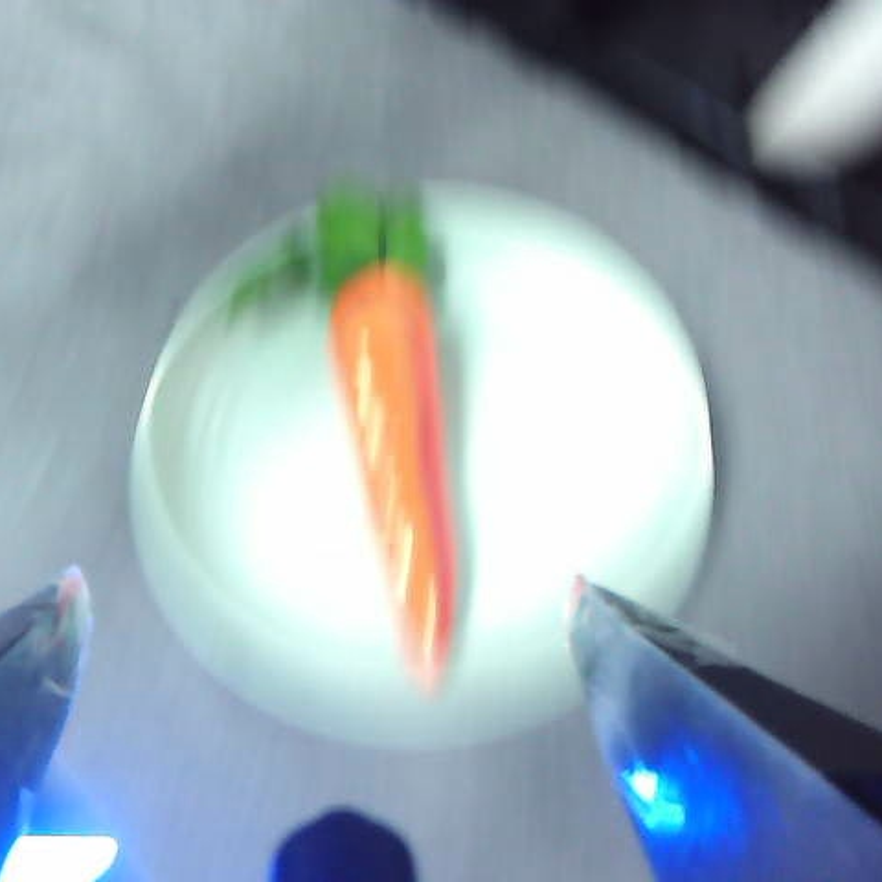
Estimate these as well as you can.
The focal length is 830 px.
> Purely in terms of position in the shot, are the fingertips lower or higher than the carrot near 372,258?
Lower.
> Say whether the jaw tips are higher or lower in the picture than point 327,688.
Higher.
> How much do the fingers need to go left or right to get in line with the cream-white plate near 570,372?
Right 90 mm.
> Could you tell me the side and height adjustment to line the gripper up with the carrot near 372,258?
Right 15 mm, up 25 mm.
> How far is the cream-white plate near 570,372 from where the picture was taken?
309 mm.
